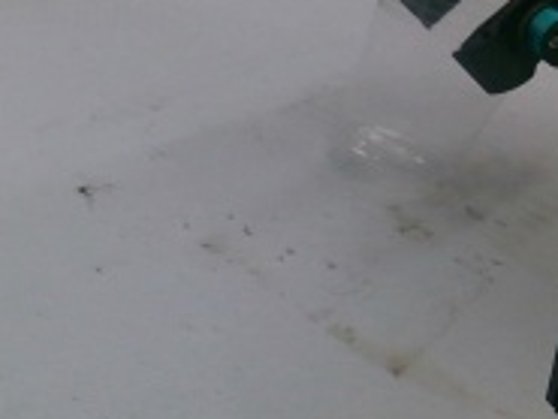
Point to the table. If something is missing from the image, reply "absent".
[40, 134]
What's the spatial distance between the spot at [450, 146] and the spot at [447, 100], in cm?
2.5
